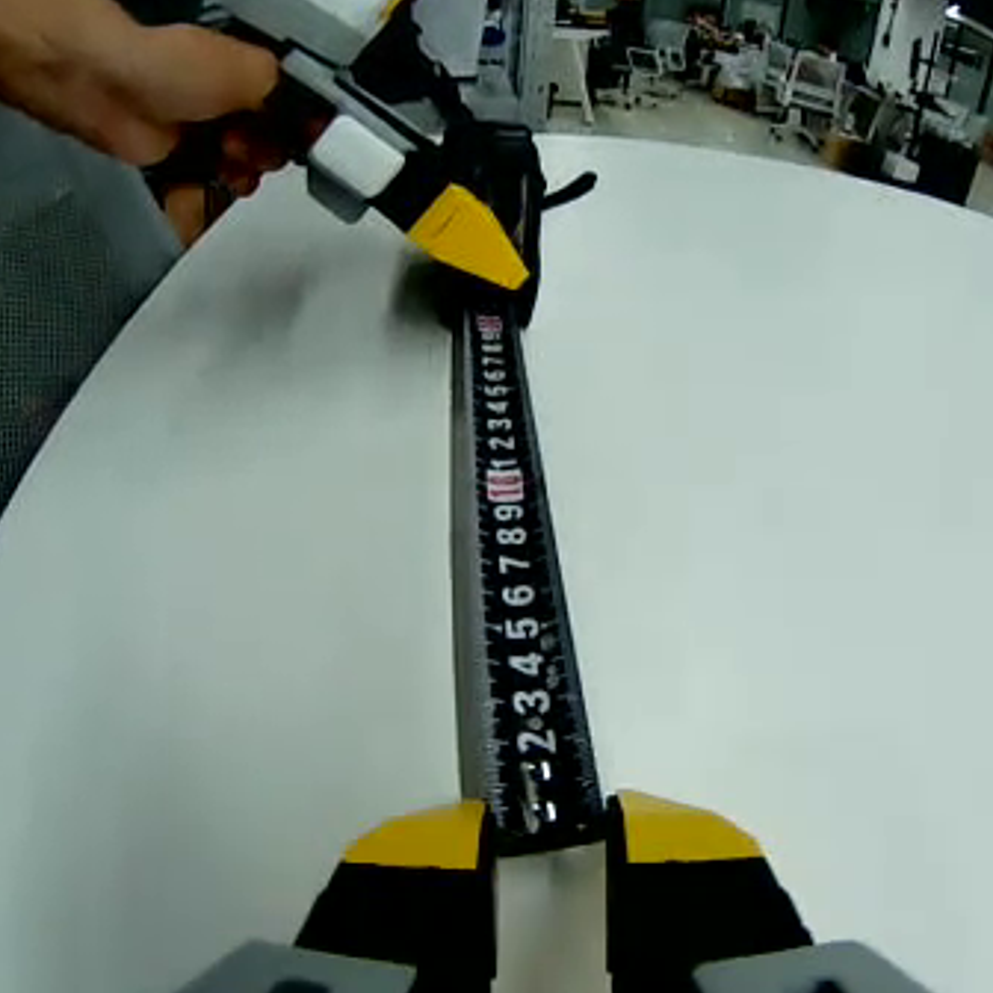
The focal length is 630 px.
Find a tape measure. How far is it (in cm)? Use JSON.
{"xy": [524, 698], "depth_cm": 13.5}
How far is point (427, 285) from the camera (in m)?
0.305
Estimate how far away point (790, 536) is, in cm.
20.0
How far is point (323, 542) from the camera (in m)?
0.183
